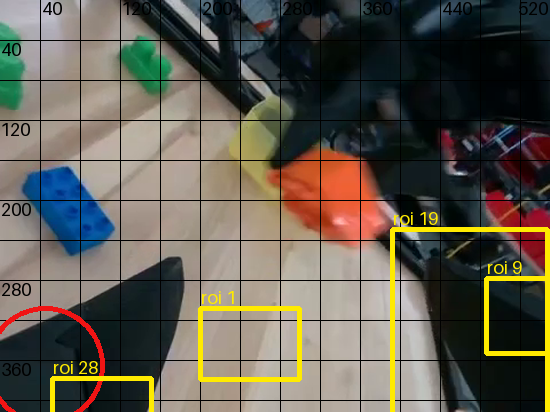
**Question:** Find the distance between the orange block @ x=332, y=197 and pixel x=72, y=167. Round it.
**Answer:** Just about 25 centimeters.

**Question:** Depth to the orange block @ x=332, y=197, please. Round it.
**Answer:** Roughly 14 centimeters from the viewpoint.

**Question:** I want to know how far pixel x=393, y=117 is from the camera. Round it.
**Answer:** It's about 21 centimeters away.

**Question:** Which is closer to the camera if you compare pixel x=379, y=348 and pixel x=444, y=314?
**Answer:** Pixel x=444, y=314, by the look of it.

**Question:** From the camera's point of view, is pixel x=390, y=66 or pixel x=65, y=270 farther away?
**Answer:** Farther: pixel x=65, y=270

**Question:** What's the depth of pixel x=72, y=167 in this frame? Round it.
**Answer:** 31 centimeters from the camera.

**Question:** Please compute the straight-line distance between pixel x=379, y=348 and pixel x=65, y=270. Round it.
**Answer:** The distance is about 37 centimeters.

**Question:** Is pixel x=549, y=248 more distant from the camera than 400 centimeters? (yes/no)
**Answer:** no

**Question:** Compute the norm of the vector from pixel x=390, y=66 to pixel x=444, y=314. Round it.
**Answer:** My estimate is 13 centimeters.

